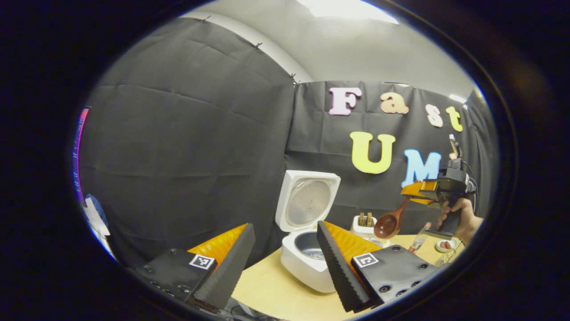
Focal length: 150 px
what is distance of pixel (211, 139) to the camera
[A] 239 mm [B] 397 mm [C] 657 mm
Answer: C
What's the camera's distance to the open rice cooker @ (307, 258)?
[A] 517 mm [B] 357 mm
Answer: B
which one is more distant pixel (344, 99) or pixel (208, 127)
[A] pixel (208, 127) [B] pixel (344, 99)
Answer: B
